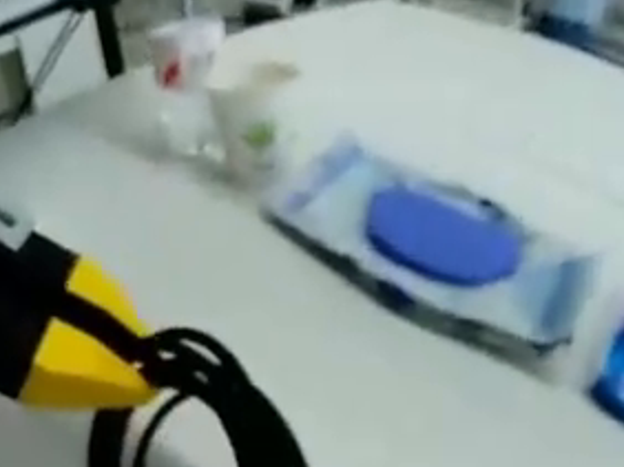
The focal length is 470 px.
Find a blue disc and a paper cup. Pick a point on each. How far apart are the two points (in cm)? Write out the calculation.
Blue disc: pixel (448, 240), depth ≈ 27.8 cm
Paper cup: pixel (240, 96), depth ≈ 29.4 cm
Offset in the image plane ≈ 16.4 cm
Depth offset = 29.4 - 27.8 = 1.6 cm
Distance = sqrt(offset in the image plane^2 + depth offset^2) = sqrt(16.4^2 + 1.6^2) = 16.5 cm
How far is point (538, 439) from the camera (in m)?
0.191
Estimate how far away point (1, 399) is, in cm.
22.6
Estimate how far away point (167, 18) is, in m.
0.320
